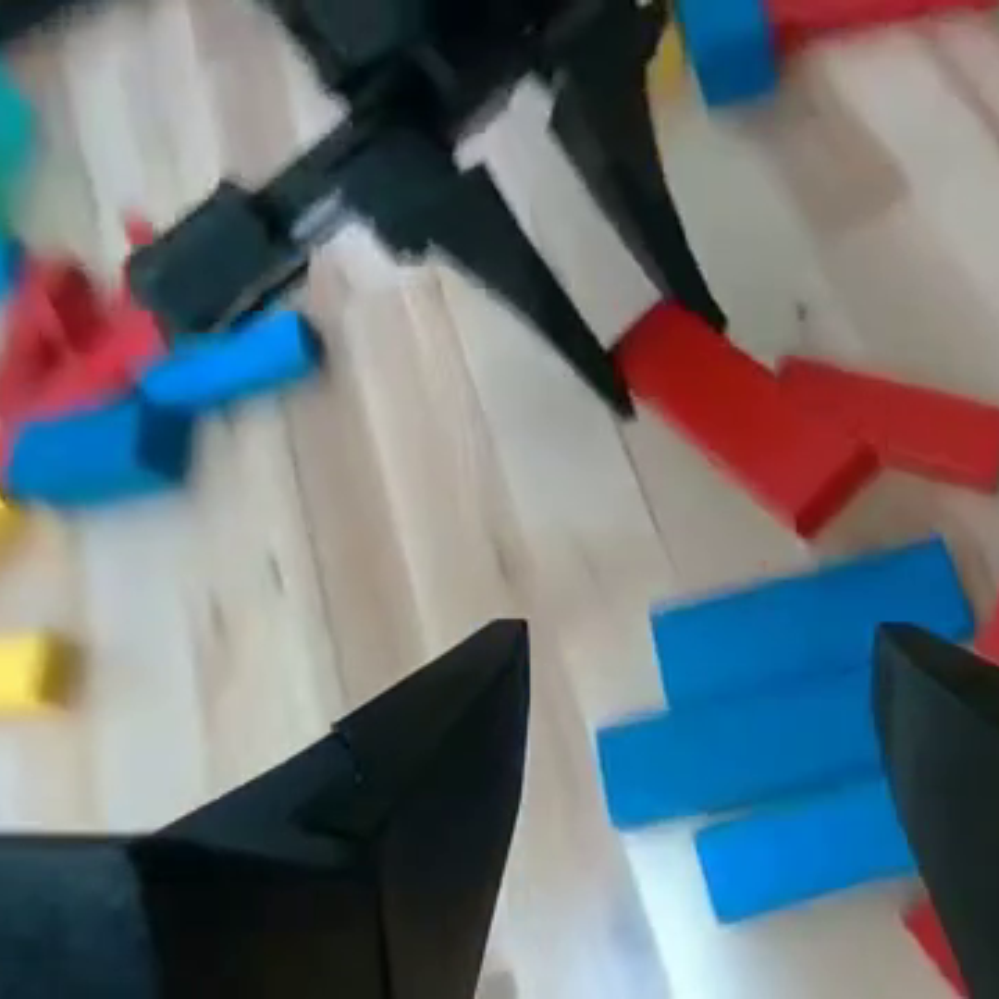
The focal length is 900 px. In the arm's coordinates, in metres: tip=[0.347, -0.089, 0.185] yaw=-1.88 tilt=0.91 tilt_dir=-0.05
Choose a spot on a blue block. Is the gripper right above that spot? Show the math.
Blue block: at (814, 847)
Where the gripper would land: (847, 854)
Offset right in the image ≈ -0.008 m
Offset up in the image ≈ 0.002 m
Image right, in the arm's axes = (cos(yaw), sin(yaw)) = (cos(-1.88), sin(-1.88)) = (-0.304, -0.953)
Image up, in the arm's axes = (-sin(yaw), cos(yaw)) = (0.953, -0.304)
Move = offset right × image right + offset up × image up = -0.008 × (-0.304, -0.953) + 0.002 × (0.953, -0.304) = (0.004, 0.007) m
Target = tip + move = (0.347, -0.089) + (0.004, 0.007) = (0.351, -0.082) m
Distance to move = √(0.004² + 0.007²) = 0.008 m
Lined up (within 0.02 m)? 0.008 < 0.02, so yes
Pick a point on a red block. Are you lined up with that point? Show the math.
Red block: at (800, 467)
Where the gripper would land: (847, 854)
Offset right in the image ≈ 0.007 m, after correcting for the viewing angle (in raw pixels, the point is left of the landing spot)
Offset up in the image ≈ 0.066 m
Image right, in the arm's axes = (cos(yaw), sin(yaw)) = (cos(-1.88), sin(-1.88)) = (-0.304, -0.953)
Image up, in the arm's axes = (-sin(yaw), cos(yaw)) = (0.953, -0.304)
Move = offset right × image right + offset up × image up = 0.007 × (-0.304, -0.953) + 0.066 × (0.953, -0.304) = (0.061, -0.027) m
Target = tip + move = (0.347, -0.089) + (0.061, -0.027) = (0.408, -0.116) m
Distance to move = √(0.061² + (-0.027)²) = 0.067 m
Lined up (within 0.02 m)? 0.067 ≥ 0.02, so no
